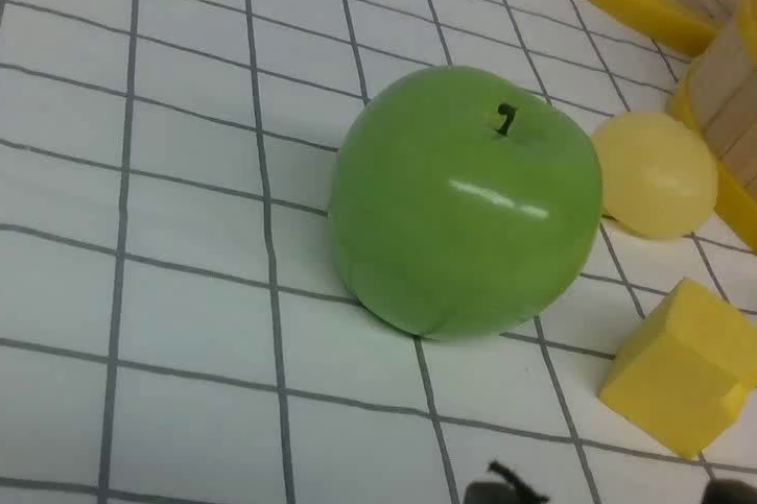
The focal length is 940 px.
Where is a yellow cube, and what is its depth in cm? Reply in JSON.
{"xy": [688, 366], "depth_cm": 28.3}
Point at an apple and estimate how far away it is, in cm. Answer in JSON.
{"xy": [465, 199], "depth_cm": 24.9}
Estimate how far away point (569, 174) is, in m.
0.259
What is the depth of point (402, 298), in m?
0.270
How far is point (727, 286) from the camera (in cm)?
37.5
